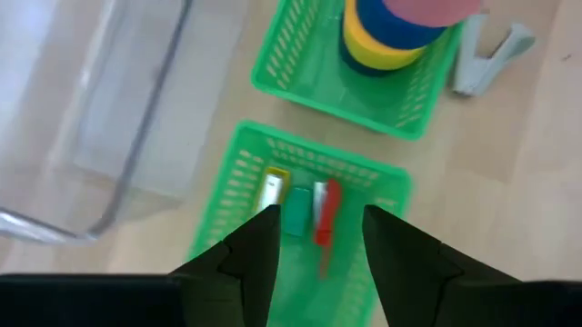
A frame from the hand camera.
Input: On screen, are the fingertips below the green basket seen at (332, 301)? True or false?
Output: False
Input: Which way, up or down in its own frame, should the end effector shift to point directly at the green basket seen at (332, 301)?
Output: down
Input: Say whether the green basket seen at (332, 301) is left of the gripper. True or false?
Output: False
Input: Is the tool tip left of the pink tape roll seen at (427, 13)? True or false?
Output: True
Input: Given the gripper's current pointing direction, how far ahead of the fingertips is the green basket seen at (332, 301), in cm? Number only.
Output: 8
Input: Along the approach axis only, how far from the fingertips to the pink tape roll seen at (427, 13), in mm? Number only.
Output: 72
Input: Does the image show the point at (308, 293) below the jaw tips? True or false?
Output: True
